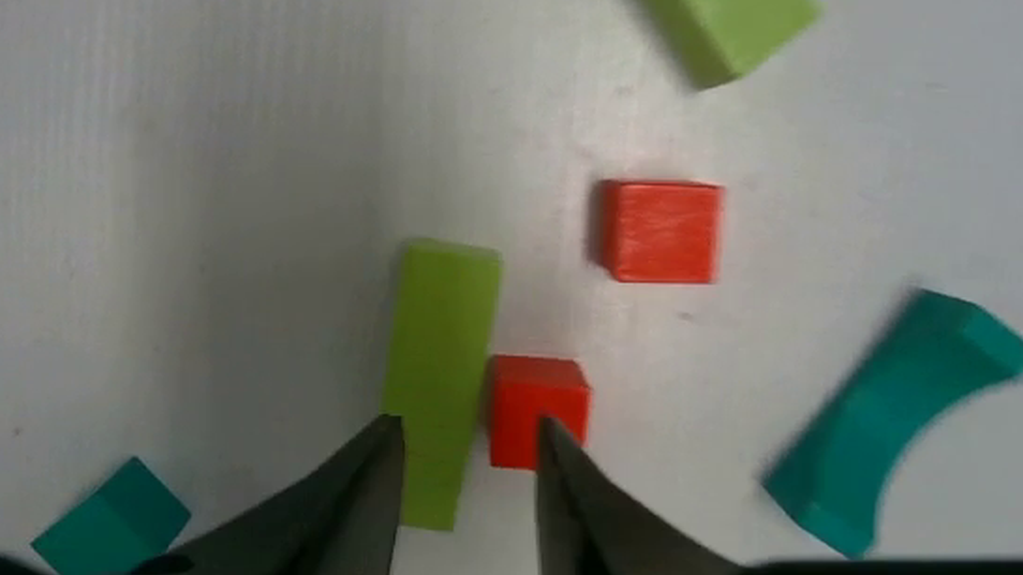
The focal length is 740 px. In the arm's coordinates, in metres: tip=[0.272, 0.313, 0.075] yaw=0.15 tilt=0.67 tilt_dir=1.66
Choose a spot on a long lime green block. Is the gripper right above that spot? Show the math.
Long lime green block: at (450, 281)
Spot straight below the gripper: (467, 385)
Offset right in the image ~ -0.004 m
Offset up in the image ~ 0.027 m
Image right, in the arm's axes = (cos(yaw), sin(yaw)) = (cos(0.15), sin(0.15)) = (0.989, 0.149)
Image up, in the arm's axes = (-sin(yaw), cos(yaw)) = (-0.149, 0.989)
Move = offset right * image right + offset up * image up = -0.004 * (0.989, 0.149) + 0.027 * (-0.149, 0.989) = (-0.008, 0.026) m
Goal = tip + move = (0.272, 0.313) + (-0.008, 0.026) = (0.264, 0.339) m
Length of the move = sqrt((-0.008)**2 + 0.026**2) = 0.027 m
Lined up (within 0.02 m)? 0.027 >= 0.02, so no
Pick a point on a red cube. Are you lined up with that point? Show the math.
Red cube: at (529, 388)
Spot straight below the gripper: (467, 385)
Offset right in the image ~ 0.016 m
Offset up in the image ~ 0.000 m
Image right, in the arm's axes = (cos(yaw), sin(yaw)) = (cos(0.15), sin(0.15)) = (0.989, 0.149)
Image up, in the arm's axes = (-sin(yaw), cos(yaw)) = (-0.149, 0.989)
Move = offset right * image right + offset up * image up = 0.016 * (0.989, 0.149) + 0.000 * (-0.149, 0.989) = (0.016, 0.002) m
Goal = tip + move = (0.272, 0.313) + (0.016, 0.002) = (0.288, 0.315) m
Length of the move = sqrt(0.016**2 + 0.002**2) = 0.016 m
Lined up (within 0.02 m)? 0.016 < 0.02, so yes
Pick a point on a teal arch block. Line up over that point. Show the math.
Teal arch block: at (945, 351)
Spot straight below the gripper: (467, 385)
Offset right in the image ~ 0.129 m
Offset up in the image ~ 0.008 m
Image right, in the arm's axes = (cos(yaw), sin(yaw)) = (cos(0.15), sin(0.15)) = (0.989, 0.149)
Image up, in the arm's axes = (-sin(yaw), cos(yaw)) = (-0.149, 0.989)
Move = offset right * image right + offset up * image up = 0.129 * (0.989, 0.149) + 0.008 * (-0.149, 0.989) = (0.126, 0.027) m
Goal = tip + move = (0.272, 0.313) + (0.126, 0.027) = (0.398, 0.340) m
Length of the move = sqrt(0.126**2 + 0.027**2) = 0.129 m
Lined up already (within 0.02 m)? 0.129 >= 0.02, so no
